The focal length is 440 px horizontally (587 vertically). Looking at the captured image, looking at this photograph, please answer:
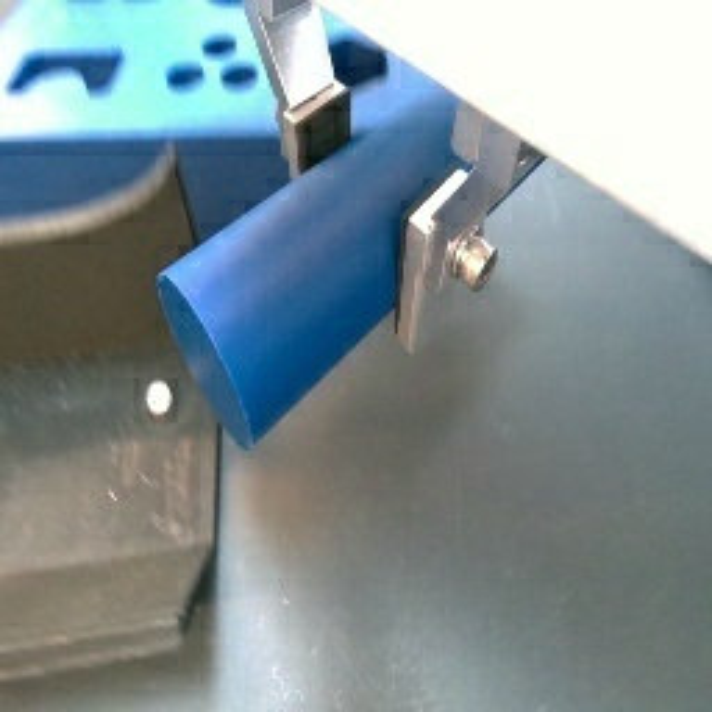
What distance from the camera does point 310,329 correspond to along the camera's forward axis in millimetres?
107

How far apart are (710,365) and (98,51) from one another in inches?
12.50

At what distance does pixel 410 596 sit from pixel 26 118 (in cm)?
22.3

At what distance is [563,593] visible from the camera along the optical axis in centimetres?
15.0

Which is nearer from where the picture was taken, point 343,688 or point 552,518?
point 343,688

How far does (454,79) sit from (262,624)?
0.134 metres

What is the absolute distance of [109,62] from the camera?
22.4cm

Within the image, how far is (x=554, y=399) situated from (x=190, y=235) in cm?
15.6

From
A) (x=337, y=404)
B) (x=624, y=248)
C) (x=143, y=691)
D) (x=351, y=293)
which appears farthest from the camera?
(x=624, y=248)

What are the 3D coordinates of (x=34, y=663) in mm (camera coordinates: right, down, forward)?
(-78, 58, 108)

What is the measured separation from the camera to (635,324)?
205 mm

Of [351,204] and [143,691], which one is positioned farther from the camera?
[143,691]

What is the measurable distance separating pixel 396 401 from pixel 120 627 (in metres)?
0.115

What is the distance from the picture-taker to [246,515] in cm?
16.2

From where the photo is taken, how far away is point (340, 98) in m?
0.130

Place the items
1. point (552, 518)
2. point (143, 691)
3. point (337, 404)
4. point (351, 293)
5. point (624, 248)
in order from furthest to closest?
1. point (624, 248)
2. point (337, 404)
3. point (552, 518)
4. point (143, 691)
5. point (351, 293)

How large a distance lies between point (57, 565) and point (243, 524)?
0.062m

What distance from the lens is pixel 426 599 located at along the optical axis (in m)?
0.149

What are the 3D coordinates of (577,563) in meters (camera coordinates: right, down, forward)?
(0.082, 0.056, 0.155)

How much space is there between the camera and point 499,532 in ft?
0.523

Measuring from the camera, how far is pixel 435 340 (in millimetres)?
200

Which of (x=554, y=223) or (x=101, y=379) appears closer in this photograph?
(x=101, y=379)

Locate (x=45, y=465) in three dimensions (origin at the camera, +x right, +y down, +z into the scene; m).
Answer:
(-0.114, 0.031, 0.163)
